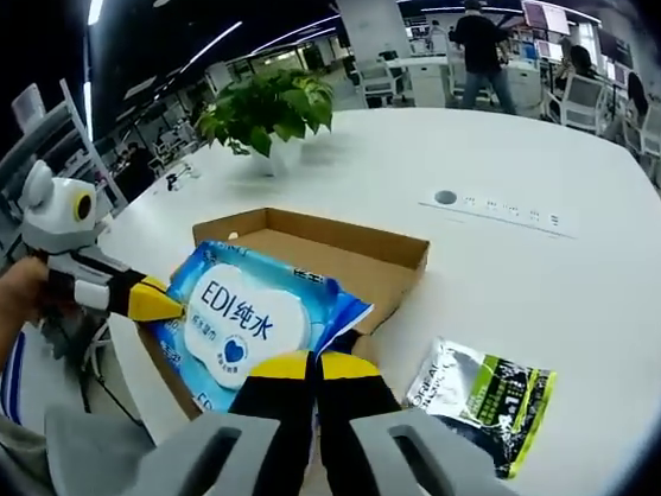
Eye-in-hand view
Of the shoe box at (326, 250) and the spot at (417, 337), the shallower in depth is the spot at (417, 337).
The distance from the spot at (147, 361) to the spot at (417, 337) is 43.1 cm.
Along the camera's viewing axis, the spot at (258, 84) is 47.1 cm out.
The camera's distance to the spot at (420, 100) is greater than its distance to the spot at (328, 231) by 207.6 cm.
